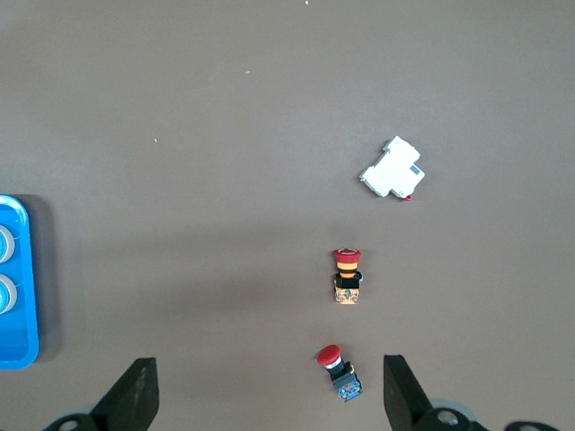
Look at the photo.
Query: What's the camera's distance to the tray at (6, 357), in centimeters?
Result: 59 centimeters
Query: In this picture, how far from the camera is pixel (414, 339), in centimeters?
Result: 58 centimeters
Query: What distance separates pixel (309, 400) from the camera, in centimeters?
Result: 59 centimeters
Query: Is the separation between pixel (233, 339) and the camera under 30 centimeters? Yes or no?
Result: no
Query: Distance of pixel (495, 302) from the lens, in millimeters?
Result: 567 millimeters
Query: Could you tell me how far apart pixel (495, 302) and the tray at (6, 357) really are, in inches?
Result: 30 inches
